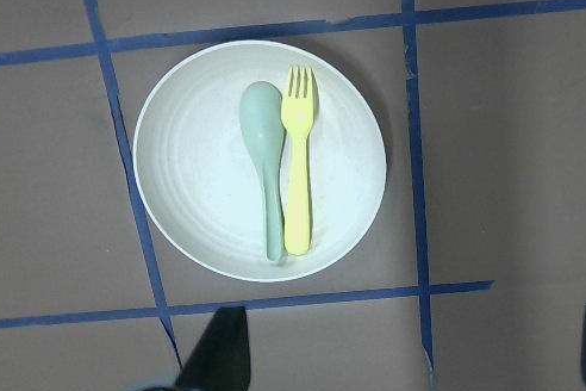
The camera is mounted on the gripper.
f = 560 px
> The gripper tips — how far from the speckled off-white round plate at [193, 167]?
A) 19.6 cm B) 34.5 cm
B)
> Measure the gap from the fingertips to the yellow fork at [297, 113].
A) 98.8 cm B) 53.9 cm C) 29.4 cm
C)
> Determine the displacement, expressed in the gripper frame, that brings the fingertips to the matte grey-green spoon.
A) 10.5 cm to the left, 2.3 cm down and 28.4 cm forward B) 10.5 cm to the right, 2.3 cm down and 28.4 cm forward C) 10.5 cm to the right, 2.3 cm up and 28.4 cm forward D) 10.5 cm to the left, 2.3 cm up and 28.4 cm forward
D)
